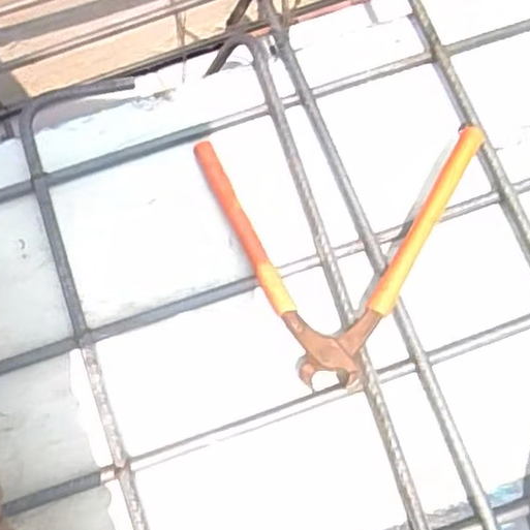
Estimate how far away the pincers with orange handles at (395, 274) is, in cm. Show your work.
Opposite edges: (193, 148), (479, 148)
Physical size ~ 21.0 cm
Size in pixels = 479 - 193 = 286 px
Focal length ~ 730 px
Depth = focal length * physical size / size in pixels = 730 * 21.0 / 286 = 53.6 cm
